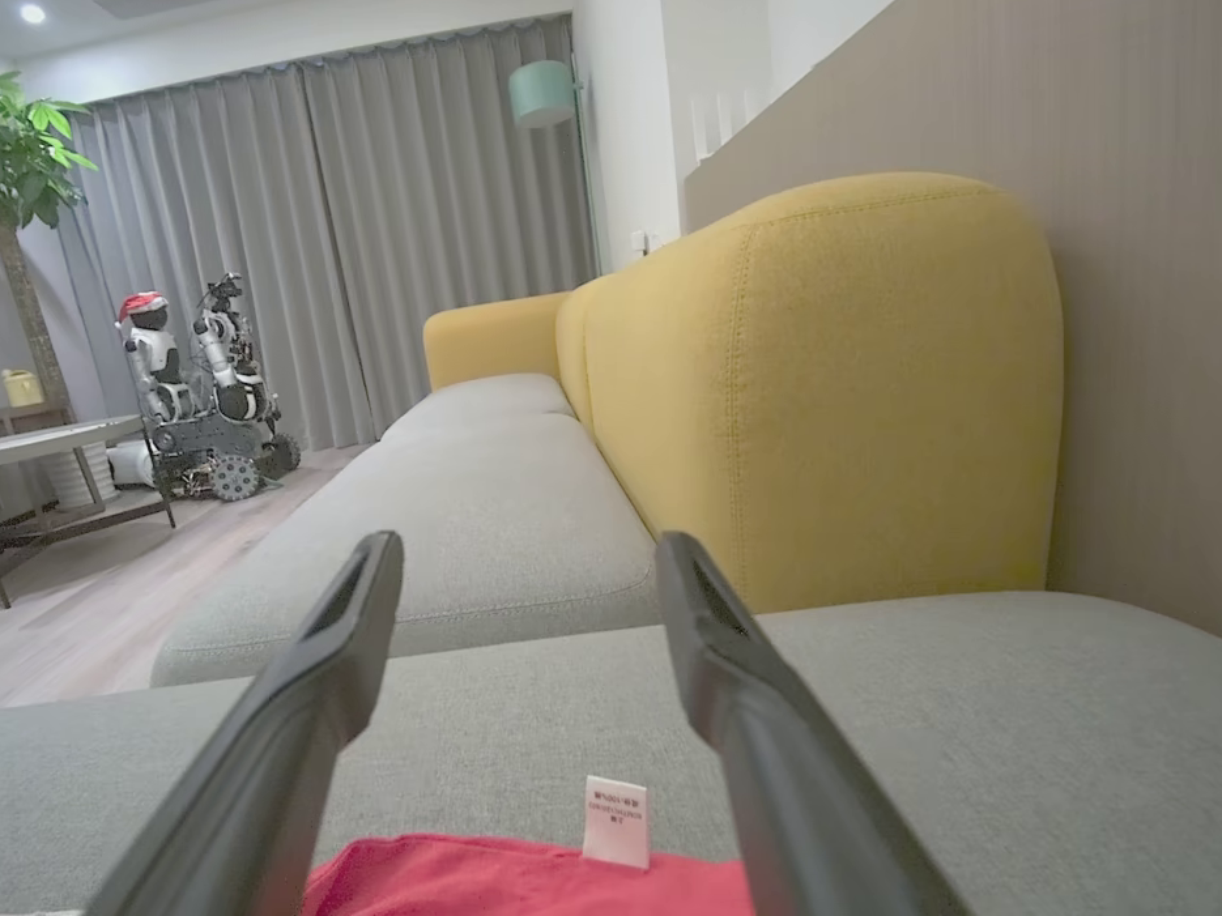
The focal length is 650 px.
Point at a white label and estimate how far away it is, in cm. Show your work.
Location: (616, 800)
Opposite edges: (615, 863), (619, 782)
Apparent size = √((619 - 615)² + (863 - 782)²) = 81 px
Real size ≈ 3.1 cm
Distance from the camera = focal length × real size / apparent size = 650 × 3.1 / 81 = 24.9 cm
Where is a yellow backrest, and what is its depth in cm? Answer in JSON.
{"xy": [818, 352], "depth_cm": 51.6}
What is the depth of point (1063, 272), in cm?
53.5
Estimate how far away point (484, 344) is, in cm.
283.8
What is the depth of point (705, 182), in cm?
154.0
